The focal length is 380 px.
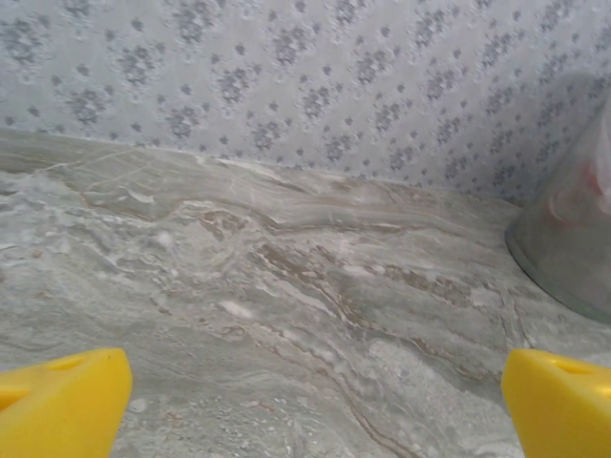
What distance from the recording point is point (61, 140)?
0.45 meters

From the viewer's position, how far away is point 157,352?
30.2cm

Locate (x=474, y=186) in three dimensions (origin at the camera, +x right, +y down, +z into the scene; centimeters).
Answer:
(31.2, -8.2, 71.1)

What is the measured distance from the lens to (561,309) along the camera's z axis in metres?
0.51

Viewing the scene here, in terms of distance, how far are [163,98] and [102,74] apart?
2.82 inches

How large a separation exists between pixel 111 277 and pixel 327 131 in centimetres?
36.0

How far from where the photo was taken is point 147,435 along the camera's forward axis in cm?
25.8

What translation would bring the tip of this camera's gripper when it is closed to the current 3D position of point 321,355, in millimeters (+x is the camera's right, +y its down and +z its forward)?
(9, 82, 254)

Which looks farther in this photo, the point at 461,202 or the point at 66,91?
the point at 461,202

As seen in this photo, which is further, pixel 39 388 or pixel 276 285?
pixel 276 285

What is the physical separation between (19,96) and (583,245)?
710 mm

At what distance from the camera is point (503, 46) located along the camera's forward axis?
0.53 m

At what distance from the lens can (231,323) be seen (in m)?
0.34

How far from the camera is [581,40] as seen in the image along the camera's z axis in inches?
21.48

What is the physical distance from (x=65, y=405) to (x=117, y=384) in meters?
0.02

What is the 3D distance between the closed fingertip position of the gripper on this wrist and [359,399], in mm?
262

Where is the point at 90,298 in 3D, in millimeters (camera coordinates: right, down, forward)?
(-189, 59, 319)

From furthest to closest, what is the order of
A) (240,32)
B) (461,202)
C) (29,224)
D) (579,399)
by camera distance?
(461,202) → (240,32) → (29,224) → (579,399)

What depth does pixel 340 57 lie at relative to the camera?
0.49 meters

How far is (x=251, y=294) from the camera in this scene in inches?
14.71

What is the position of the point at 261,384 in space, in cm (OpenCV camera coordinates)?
(-4.1, 12.8, 31.0)

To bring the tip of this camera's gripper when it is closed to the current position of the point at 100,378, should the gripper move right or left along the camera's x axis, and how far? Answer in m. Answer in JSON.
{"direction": "left", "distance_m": 0.048}

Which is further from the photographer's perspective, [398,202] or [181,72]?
[398,202]

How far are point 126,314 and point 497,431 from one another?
35.1 centimetres

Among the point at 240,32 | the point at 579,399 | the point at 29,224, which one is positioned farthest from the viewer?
the point at 240,32

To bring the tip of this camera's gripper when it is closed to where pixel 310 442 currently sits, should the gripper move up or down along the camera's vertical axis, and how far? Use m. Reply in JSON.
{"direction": "down", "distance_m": 0.130}

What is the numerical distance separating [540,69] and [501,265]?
1.007ft
